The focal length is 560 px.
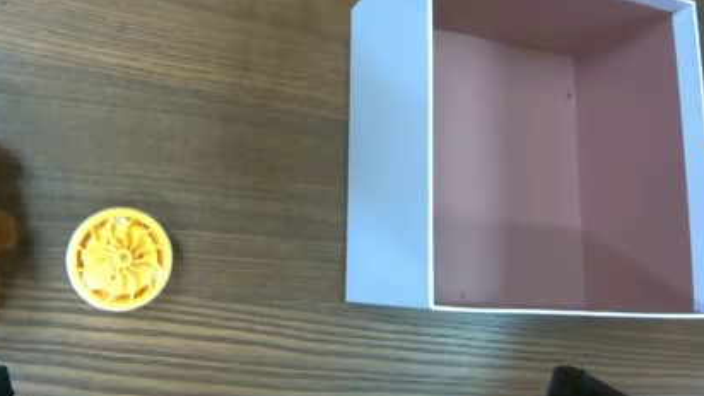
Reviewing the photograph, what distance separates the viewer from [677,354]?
0.45m

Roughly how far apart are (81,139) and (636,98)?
349mm

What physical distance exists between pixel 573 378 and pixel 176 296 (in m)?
0.24

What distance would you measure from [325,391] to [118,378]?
11.7 centimetres

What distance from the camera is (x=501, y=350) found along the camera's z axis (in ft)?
1.25

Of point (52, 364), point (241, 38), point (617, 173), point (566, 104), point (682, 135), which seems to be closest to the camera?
point (52, 364)

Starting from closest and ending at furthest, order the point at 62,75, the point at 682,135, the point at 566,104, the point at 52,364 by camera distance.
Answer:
the point at 52,364, the point at 62,75, the point at 682,135, the point at 566,104

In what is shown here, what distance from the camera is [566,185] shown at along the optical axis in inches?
16.66

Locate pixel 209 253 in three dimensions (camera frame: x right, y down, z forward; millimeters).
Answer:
(-80, 31, 305)

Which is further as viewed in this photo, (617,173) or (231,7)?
(617,173)

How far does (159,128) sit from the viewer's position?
0.994 feet

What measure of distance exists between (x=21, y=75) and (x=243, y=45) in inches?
4.98

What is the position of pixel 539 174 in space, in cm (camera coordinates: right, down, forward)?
(13.1, -1.6, 41.3)

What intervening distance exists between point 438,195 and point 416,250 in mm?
108

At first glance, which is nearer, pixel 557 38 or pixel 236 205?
pixel 236 205

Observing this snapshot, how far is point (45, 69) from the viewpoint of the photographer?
0.920 ft

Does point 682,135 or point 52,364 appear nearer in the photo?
point 52,364

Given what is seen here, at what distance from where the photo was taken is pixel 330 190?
34.3 cm

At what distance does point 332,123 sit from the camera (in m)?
0.35

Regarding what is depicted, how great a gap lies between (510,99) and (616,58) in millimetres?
74

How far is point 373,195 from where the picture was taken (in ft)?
1.04

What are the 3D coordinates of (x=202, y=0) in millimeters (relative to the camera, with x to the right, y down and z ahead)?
(-90, -119, 324)

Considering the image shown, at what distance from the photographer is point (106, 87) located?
293 mm
